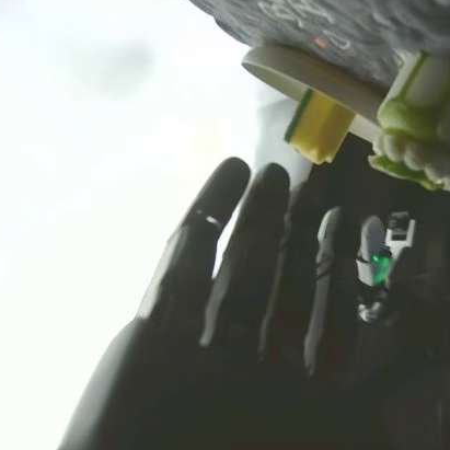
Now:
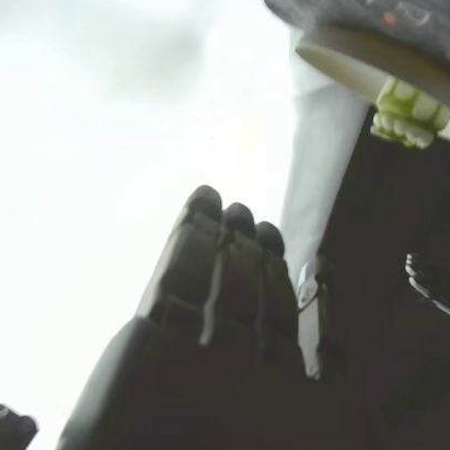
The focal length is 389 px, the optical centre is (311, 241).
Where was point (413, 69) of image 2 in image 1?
[346, 88]
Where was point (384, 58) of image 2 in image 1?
[320, 78]
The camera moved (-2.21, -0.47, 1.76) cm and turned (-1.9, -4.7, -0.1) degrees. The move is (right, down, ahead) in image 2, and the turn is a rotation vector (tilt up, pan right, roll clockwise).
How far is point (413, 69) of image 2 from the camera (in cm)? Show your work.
Match in image 1: (346, 88)
Lens distortion: too large to triangulate
Estimated depth ~ 26.9 cm
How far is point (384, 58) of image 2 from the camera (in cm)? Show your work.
Match in image 1: (320, 78)
Lens distortion: too large to triangulate
Estimated depth ~ 27.2 cm
